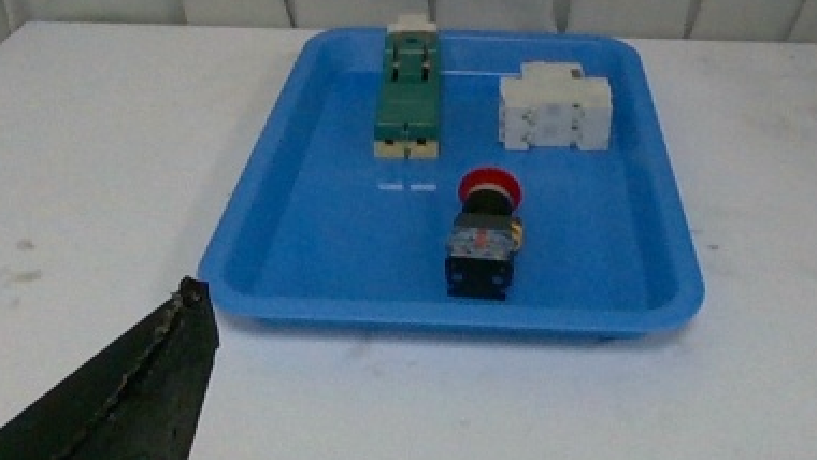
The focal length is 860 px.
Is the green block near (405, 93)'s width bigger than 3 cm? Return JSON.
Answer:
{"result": true}
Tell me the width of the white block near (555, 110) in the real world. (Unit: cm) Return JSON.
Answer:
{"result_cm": 7.8}
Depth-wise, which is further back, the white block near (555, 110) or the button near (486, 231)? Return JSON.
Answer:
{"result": "white block"}
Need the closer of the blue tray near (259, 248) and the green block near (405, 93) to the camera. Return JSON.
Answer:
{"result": "blue tray"}
